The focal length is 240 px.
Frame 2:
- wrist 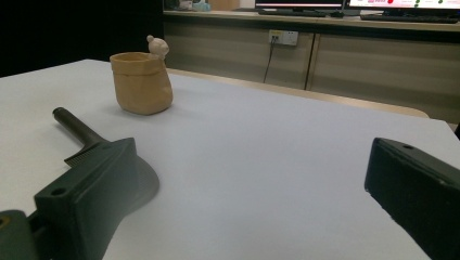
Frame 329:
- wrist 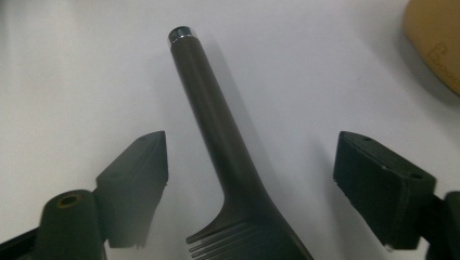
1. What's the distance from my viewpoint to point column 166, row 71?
15.7 cm
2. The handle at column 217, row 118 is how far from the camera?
10.1 cm
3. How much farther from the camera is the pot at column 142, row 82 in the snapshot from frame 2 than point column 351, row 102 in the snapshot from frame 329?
19.7 cm
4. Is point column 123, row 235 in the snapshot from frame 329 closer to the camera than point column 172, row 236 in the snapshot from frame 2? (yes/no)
yes
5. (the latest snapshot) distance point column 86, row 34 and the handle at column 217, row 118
15.4 cm
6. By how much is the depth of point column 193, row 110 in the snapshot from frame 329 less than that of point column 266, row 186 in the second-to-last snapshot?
10.4 cm
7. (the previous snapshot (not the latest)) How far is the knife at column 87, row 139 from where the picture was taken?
26.1 cm
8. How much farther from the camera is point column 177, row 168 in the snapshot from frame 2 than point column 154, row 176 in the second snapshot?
15.6 cm
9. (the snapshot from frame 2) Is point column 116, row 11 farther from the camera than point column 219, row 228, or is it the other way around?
point column 116, row 11
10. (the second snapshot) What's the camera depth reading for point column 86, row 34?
18.4 cm
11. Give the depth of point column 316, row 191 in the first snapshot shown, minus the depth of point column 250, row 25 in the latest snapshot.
5.6 cm
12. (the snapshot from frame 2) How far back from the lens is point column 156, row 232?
17.4 cm
